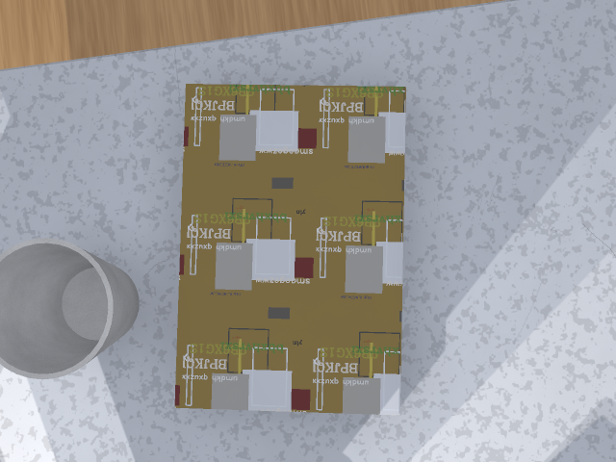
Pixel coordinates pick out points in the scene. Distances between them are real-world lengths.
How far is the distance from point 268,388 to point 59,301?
158 millimetres

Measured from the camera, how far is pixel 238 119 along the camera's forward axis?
557 millimetres

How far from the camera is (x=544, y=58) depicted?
0.575 m

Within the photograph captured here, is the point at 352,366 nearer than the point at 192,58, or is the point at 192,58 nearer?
the point at 352,366

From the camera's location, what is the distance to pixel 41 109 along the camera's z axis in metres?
0.592

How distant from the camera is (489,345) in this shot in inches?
22.26

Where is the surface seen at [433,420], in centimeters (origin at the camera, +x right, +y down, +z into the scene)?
(8.5, 12.8, 56.4)

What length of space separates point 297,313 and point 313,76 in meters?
0.166

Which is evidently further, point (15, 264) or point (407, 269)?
point (407, 269)

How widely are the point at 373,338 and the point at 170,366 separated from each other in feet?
0.471

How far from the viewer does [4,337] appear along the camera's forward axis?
49.4cm

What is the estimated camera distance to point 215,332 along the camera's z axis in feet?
1.802

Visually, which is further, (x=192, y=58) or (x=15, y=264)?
(x=192, y=58)

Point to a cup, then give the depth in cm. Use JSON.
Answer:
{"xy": [60, 307], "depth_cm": 57.5}

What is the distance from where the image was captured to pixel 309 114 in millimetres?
555

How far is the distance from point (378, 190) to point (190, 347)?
16.2cm

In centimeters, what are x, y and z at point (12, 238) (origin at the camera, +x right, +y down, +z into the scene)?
(-20.9, 0.5, 58.7)

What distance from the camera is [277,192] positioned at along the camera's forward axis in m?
0.553
